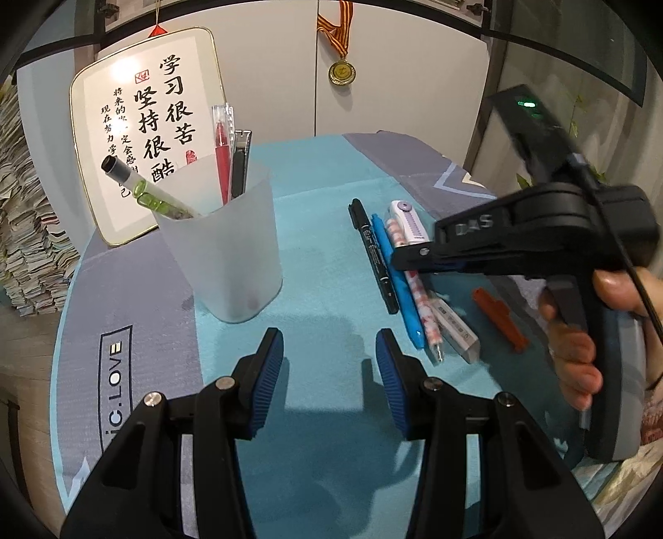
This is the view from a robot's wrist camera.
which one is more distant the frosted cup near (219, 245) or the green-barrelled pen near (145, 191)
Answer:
That's the frosted cup.
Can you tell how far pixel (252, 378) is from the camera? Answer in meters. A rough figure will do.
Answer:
Pixel (252, 378) sits about 0.08 m away.
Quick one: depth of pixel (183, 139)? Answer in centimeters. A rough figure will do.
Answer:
It's about 22 cm away.
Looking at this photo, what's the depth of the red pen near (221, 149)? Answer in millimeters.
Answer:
Roughly 138 mm.
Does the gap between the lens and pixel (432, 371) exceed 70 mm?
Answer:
Yes
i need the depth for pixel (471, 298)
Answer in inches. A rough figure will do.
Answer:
Depth: 8 in.
